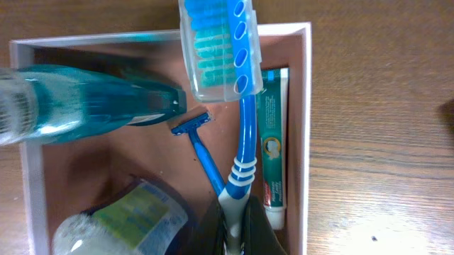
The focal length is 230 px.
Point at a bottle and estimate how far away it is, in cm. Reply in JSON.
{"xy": [67, 103], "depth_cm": 10.5}
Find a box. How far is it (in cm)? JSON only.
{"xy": [76, 172], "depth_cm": 20.6}
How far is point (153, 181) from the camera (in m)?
0.242
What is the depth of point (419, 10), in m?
0.198
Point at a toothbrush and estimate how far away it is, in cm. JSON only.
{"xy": [220, 35], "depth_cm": 9.5}
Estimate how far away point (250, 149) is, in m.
0.092
